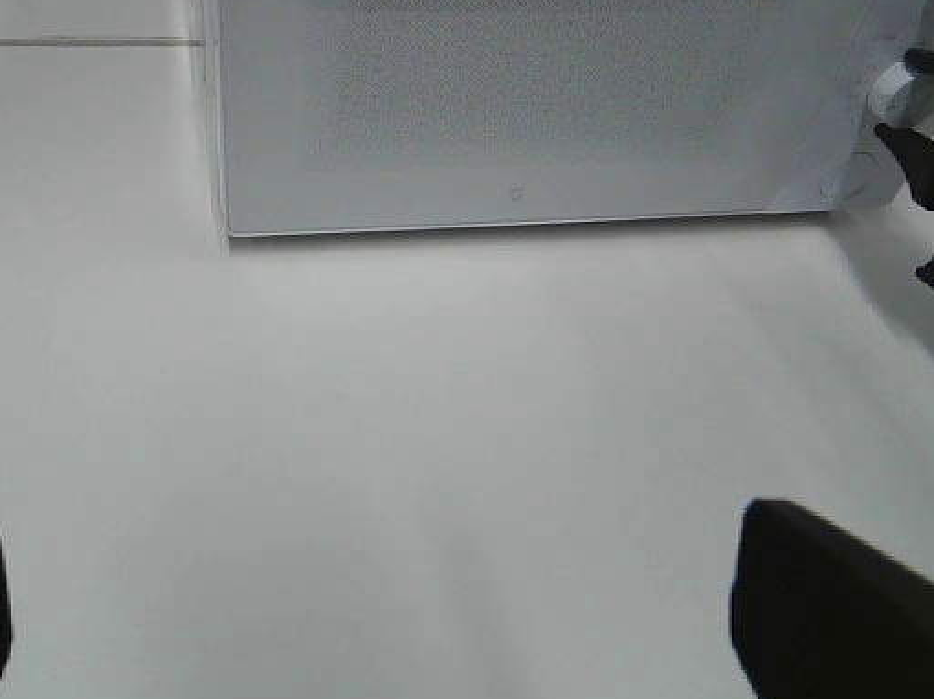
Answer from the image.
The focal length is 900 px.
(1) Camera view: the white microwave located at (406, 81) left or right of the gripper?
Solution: Right.
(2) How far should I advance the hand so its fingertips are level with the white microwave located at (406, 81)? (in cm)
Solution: 36.1 cm.
